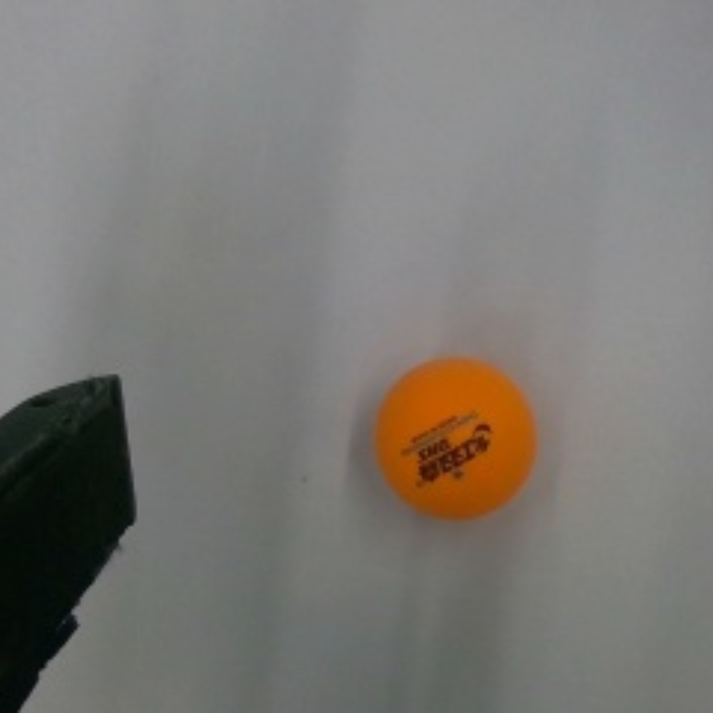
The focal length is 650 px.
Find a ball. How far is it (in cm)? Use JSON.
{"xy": [458, 438], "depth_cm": 14.4}
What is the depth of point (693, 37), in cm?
17.9
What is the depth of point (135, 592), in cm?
19.8
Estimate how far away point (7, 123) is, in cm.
21.2
